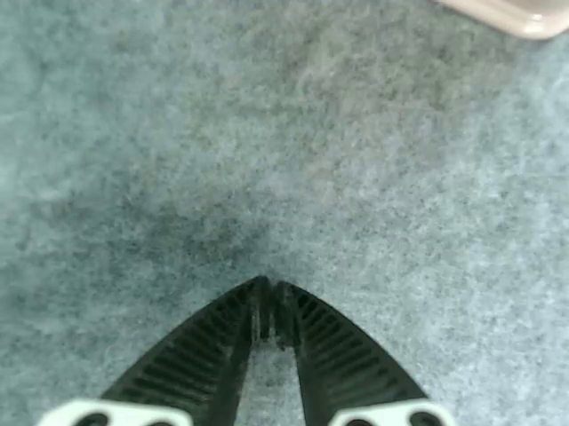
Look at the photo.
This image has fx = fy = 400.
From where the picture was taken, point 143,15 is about 14.6 centimetres away.
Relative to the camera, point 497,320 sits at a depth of 14.7 centimetres.
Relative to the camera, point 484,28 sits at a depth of 14.7 centimetres.
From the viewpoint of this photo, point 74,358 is 14.6 centimetres away.
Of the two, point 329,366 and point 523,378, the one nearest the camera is point 329,366.
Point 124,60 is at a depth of 14.6 centimetres.
